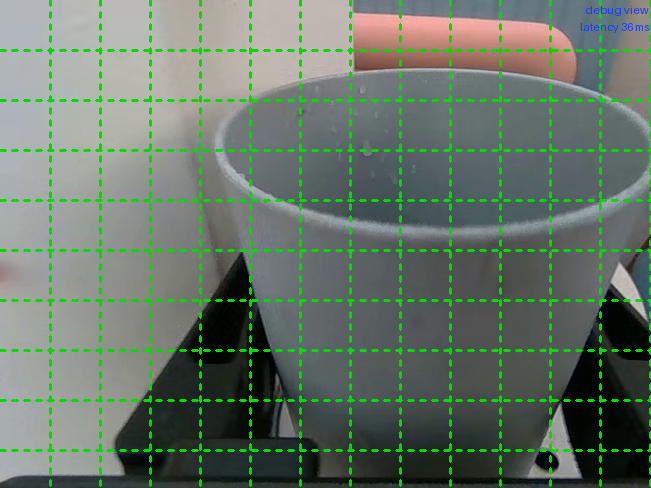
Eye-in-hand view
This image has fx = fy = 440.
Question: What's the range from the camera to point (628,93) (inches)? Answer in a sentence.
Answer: From the lens, point (628,93) is about 30.7 inches away.

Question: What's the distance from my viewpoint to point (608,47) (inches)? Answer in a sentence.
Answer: The distance from the camera to point (608,47) is 29.5 inches.

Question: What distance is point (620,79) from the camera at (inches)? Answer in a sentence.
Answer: Point (620,79) has a depth from the camera of 30.5 inches.

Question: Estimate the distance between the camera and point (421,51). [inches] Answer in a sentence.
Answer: From the look of it, point (421,51) is 32.7 inches from the camera.

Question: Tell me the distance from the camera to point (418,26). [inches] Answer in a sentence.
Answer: Looking through the camera, point (418,26) is about 32.3 inches away.

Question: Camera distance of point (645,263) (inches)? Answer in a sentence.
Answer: In this image, the depth of point (645,263) is roughly 30.6 inches.

